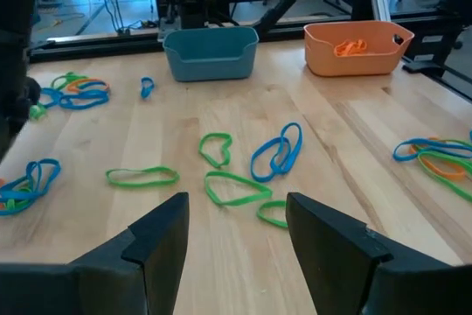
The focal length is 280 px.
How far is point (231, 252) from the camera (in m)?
0.230
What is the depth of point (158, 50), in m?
0.608
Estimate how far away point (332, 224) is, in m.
0.077
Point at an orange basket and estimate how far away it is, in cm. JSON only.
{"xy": [378, 61], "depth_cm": 44.1}
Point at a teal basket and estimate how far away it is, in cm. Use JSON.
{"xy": [210, 52], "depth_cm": 52.9}
